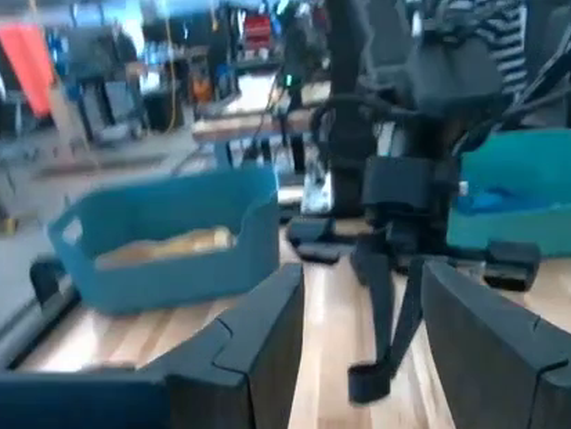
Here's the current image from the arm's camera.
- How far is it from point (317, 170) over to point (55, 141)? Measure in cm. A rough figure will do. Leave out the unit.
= 487
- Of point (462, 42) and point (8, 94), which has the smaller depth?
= point (462, 42)
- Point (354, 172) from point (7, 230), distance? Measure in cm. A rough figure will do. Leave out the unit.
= 373
